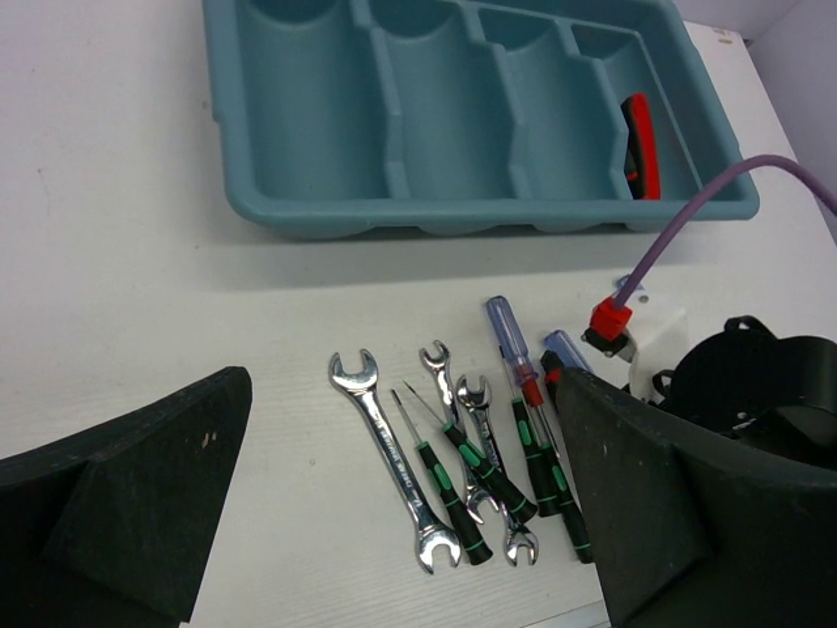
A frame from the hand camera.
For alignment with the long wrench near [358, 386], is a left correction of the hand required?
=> Yes.
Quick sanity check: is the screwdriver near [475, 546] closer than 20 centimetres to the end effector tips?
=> No.
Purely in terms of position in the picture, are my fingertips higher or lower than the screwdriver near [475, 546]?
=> Higher.
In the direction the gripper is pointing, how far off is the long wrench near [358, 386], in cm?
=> About 13.0 centimetres.
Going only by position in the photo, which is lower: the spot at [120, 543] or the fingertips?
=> The spot at [120, 543].
